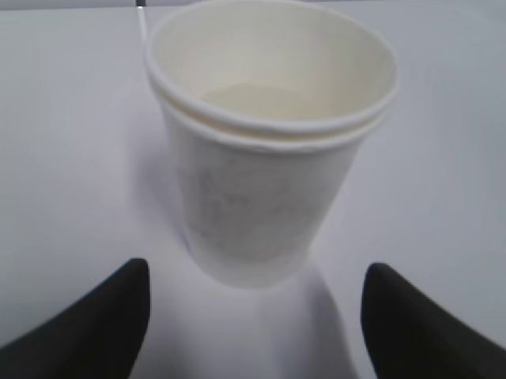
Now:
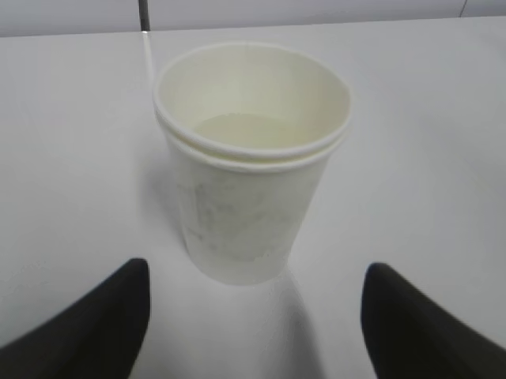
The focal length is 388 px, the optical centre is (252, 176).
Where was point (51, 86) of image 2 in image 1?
[37, 64]
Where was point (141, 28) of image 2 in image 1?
[136, 4]
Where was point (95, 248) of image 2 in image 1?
[81, 244]
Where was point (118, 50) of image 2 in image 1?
[112, 27]
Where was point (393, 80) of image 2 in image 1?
[410, 61]
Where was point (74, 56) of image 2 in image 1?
[63, 33]
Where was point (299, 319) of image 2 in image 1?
[320, 328]
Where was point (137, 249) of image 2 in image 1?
[130, 245]
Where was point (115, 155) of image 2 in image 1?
[106, 139]
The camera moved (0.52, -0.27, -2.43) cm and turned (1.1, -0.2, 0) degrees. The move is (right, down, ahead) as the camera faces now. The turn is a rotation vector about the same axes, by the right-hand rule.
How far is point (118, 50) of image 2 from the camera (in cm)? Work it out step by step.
Match in image 1: (112, 27)
Lens distortion: small
Without the rotation = (112, 27) rotated by (-1.1, 0.2, 0) degrees = (115, 36)
Parallax in y = 36 − 50 = -14 px
Pixels from centre = 36 − 176 = -140 px
Depth = (focal length × move down − pixels from centre × move ahead) ÷ parallax = (388 × (-0.27) − (-140) × (-2.43)) ÷ (-14) = (-104.76 − 340.2) ÷ (-14) = -444.96 ÷ (-14) = 31.8 cm
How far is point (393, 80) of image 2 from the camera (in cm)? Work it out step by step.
Match in image 1: (410, 61)
Lens distortion: small
Without the rotation = (410, 61) rotated by (-1.1, 0.2, 0) degrees = (411, 69)
Parallax in x = 411 − 393 = 18 px
Pixels from centre = 411 − 252 = 159 px
Depth = (focal length × move right − pixels from centre × move ahead) ÷ parallax = (388 × 0.52 − 159 × (-2.43)) ÷ 18 = (201.76 − (-386.37)) ÷ 18 = 588.13 ÷ 18 = 32.7 cm
